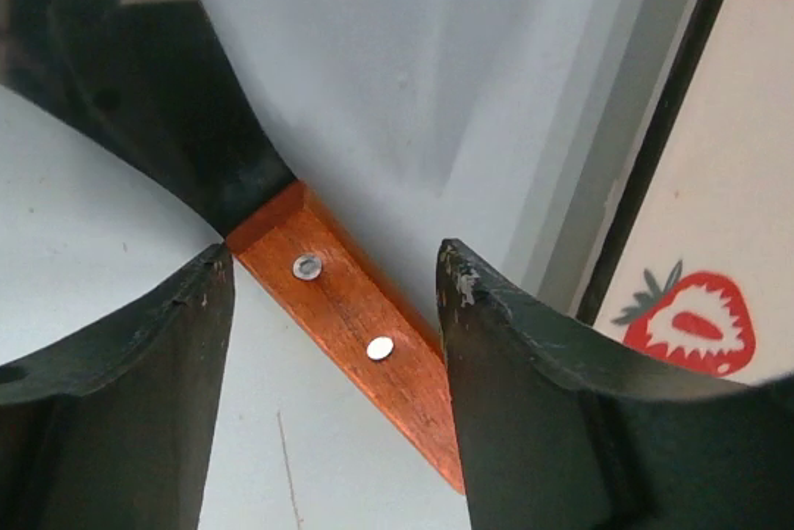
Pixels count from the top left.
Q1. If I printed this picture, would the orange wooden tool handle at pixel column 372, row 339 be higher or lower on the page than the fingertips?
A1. lower

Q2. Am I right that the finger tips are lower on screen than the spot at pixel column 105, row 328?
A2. no

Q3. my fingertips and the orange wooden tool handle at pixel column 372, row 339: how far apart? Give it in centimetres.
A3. 2.3cm

